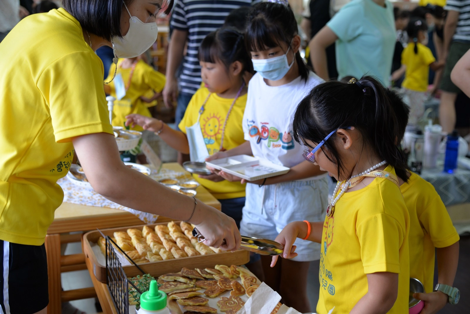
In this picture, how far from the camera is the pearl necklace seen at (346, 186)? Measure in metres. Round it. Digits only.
1.3
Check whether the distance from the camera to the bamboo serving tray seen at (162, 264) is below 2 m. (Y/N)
Y
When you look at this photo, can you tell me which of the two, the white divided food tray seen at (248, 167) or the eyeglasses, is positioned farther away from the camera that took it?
white divided food tray
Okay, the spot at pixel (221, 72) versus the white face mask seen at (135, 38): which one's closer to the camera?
white face mask seen at (135, 38)
